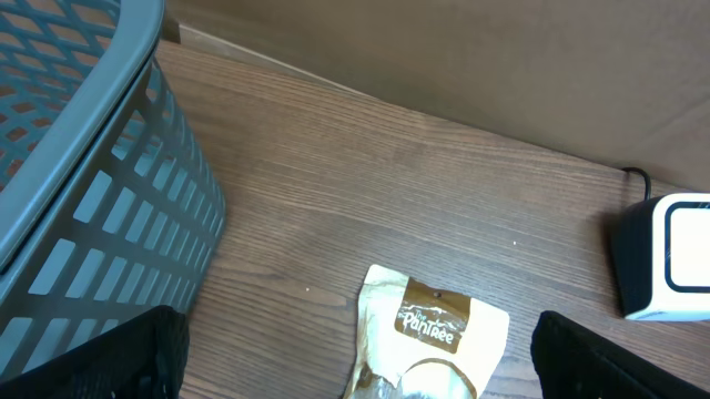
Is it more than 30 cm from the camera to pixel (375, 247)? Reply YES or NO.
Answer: YES
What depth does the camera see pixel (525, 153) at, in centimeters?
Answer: 45.7 cm
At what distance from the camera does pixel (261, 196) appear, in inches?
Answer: 17.0 in
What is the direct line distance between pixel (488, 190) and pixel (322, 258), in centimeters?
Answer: 21.7 cm
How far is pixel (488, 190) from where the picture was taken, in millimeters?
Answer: 438 mm
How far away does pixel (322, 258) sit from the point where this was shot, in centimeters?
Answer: 40.5 cm
